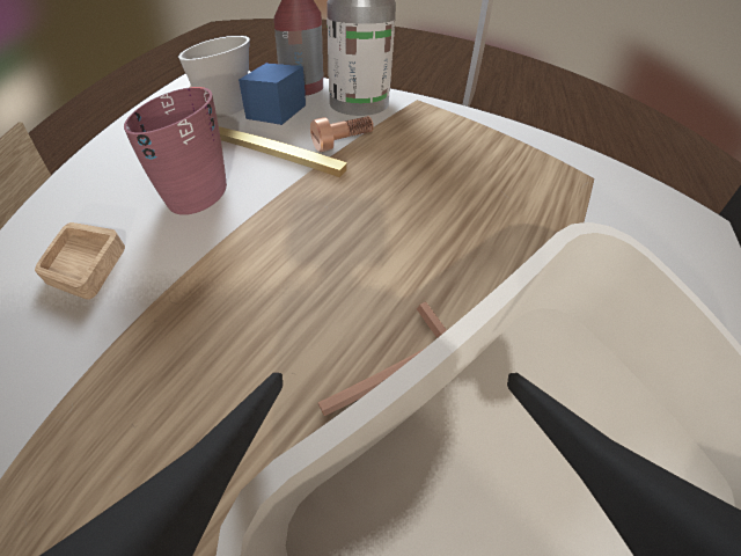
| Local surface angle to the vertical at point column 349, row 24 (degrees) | 0 deg |
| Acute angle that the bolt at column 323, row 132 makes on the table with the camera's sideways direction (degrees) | 27 deg |
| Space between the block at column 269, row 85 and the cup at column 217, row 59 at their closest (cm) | 1.3 cm |
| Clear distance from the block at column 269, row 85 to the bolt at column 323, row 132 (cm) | 5.2 cm |
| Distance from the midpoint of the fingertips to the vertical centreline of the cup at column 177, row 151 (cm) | 23.4 cm |
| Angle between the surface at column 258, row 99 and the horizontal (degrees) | 90 deg |
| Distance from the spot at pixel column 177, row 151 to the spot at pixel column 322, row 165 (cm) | 11.9 cm |
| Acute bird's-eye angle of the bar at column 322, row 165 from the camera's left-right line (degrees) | 28 deg |
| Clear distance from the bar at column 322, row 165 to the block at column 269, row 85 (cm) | 3.4 cm |
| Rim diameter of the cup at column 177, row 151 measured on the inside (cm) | 6.5 cm |
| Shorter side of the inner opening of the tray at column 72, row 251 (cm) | 4.4 cm |
